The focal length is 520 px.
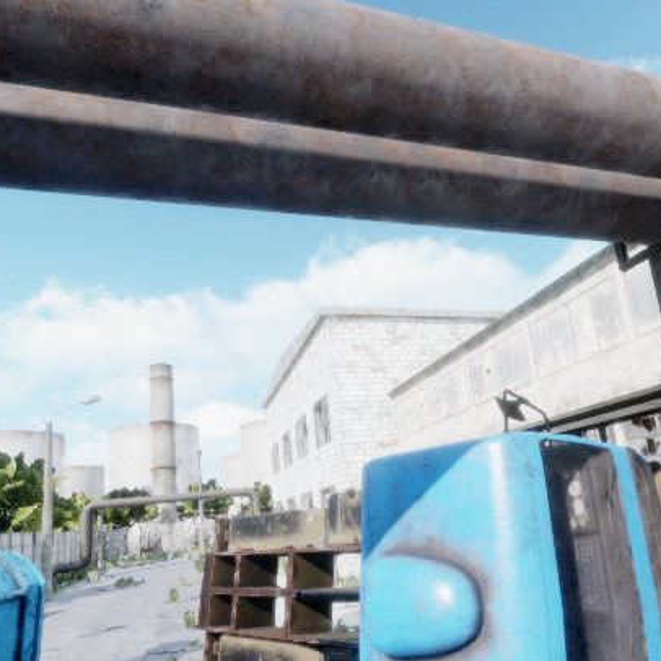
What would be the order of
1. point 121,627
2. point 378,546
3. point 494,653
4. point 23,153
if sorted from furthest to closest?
point 121,627, point 378,546, point 494,653, point 23,153

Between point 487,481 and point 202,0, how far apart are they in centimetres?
359

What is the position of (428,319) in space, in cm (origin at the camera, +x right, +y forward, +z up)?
(463, 2401, 35)

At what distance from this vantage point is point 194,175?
133 inches

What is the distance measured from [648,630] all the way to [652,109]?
3.95 metres

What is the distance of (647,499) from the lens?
4531mm

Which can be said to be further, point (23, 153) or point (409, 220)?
point (409, 220)

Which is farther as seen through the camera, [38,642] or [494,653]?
[38,642]

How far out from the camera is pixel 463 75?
2901 millimetres

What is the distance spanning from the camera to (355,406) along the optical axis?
2162 cm

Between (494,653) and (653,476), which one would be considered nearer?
(494,653)

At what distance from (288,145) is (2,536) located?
132 ft

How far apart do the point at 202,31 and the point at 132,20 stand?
11.1 inches

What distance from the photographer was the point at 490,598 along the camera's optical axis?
370 centimetres

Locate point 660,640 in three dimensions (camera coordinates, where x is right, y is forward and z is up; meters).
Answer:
(2.81, 3.89, -2.63)

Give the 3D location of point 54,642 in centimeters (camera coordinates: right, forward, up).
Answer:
(-790, 1452, -902)

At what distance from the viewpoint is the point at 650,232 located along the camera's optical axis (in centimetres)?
438

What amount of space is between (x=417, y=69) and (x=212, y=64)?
3.30ft

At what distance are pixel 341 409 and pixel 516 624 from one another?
1795 centimetres

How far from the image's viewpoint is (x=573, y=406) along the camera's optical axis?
11.6 metres

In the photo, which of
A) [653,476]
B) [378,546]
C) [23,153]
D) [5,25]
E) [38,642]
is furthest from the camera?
[38,642]

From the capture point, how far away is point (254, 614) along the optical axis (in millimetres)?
9069

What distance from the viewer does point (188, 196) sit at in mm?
3478
